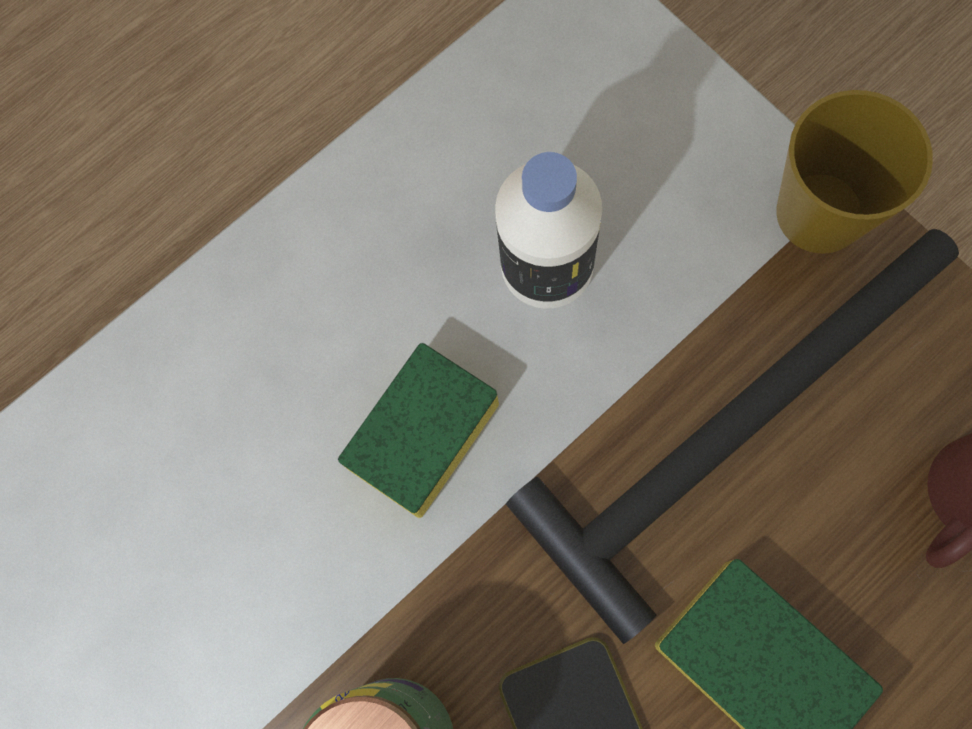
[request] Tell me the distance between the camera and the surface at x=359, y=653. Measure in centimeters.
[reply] 63.0 centimeters.
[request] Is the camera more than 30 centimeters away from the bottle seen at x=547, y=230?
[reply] Yes.
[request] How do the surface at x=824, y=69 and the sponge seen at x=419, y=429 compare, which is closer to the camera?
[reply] The sponge seen at x=419, y=429.
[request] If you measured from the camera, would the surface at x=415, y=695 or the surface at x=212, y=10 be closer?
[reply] The surface at x=415, y=695.
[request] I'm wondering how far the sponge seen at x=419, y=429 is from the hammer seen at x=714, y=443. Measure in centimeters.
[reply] 18.1 centimeters.
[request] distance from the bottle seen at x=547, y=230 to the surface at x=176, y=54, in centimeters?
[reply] 116.1 centimeters.
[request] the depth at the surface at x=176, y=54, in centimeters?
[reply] 154.1 centimeters.
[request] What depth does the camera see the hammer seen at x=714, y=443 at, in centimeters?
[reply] 62.5 centimeters.
